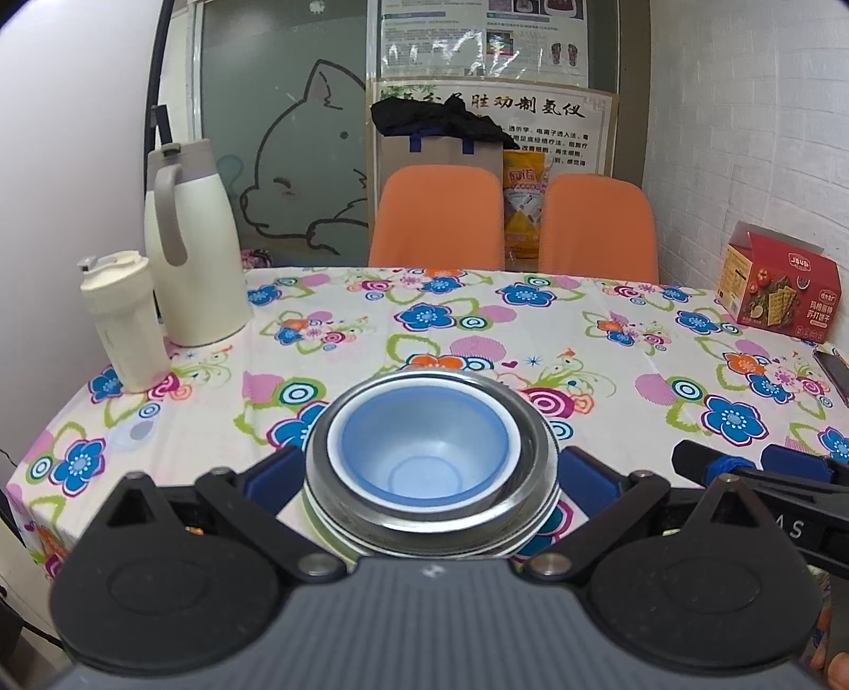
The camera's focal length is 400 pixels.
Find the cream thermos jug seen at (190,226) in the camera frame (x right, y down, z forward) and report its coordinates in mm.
[-285, -145, 371]

